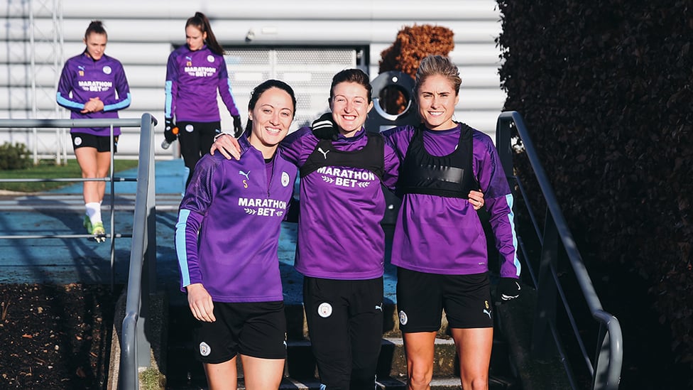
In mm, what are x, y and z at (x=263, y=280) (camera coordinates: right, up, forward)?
(-399, -411, 3443)

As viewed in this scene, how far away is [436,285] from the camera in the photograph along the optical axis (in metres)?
3.81

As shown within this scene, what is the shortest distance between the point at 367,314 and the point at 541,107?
2.72 m

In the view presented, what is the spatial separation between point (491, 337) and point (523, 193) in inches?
52.2

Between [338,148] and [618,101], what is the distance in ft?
6.29

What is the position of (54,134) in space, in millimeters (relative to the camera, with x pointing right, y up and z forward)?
(-6423, 1327, 15688)

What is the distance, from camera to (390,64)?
15.0m

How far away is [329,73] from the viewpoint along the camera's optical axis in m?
16.5

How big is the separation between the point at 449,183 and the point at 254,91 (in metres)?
1.14

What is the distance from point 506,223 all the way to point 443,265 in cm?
42

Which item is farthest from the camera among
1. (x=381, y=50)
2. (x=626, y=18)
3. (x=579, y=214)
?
(x=381, y=50)

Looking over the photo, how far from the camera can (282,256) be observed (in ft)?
21.0

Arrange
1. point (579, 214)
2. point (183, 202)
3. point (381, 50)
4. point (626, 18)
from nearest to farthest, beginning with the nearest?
1. point (183, 202)
2. point (626, 18)
3. point (579, 214)
4. point (381, 50)

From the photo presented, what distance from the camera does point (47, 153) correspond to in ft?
51.6

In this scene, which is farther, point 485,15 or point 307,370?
point 485,15

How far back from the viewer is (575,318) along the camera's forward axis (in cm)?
509

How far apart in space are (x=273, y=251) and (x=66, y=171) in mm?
10566

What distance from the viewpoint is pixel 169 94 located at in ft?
22.7

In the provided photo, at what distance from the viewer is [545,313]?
14.8 feet

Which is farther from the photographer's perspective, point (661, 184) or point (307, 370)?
point (307, 370)

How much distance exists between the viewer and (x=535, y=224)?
4.60 metres

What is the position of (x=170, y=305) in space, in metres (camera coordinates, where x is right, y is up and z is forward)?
(-1.18, -0.74, 4.79)

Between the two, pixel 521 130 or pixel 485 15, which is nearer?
pixel 521 130
